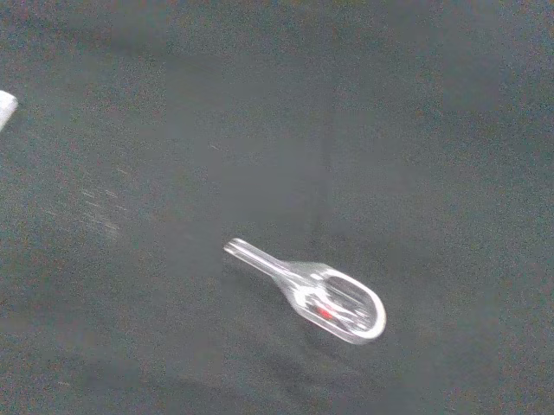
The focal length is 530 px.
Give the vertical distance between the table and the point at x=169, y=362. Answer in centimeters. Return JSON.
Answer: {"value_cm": 0.0}
